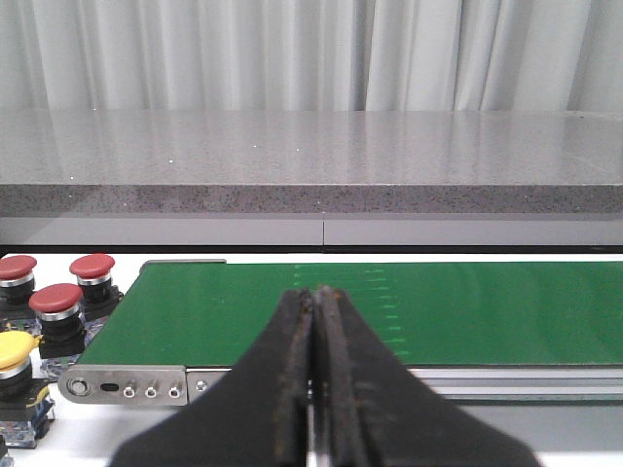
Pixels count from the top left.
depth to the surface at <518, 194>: 589 mm
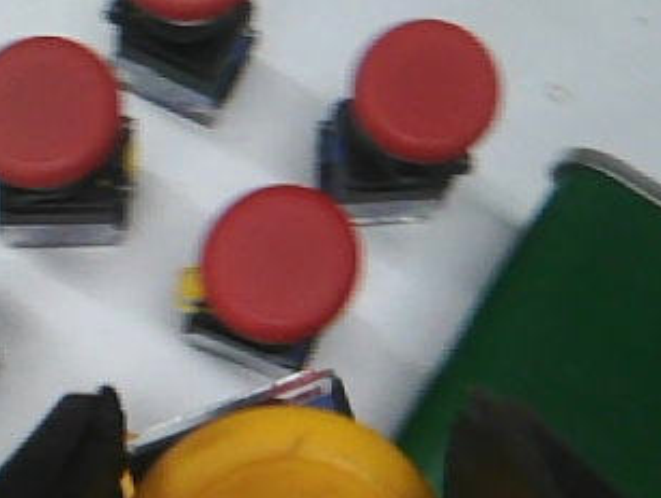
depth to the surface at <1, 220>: 284 mm
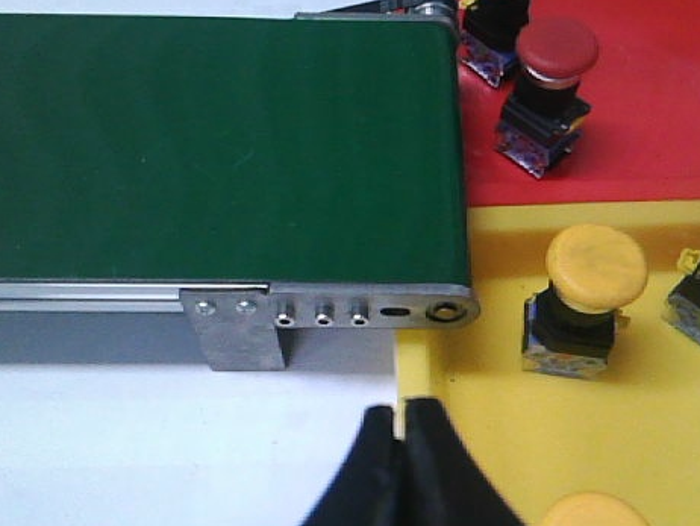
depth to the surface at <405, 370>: 306 mm
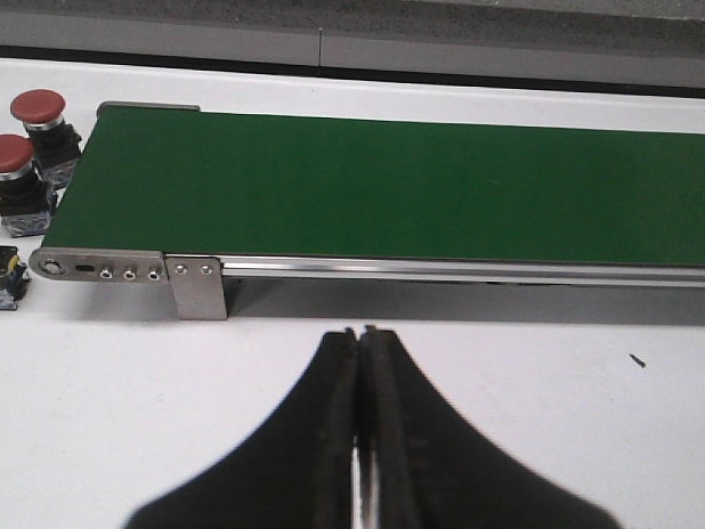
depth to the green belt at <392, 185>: 409 mm
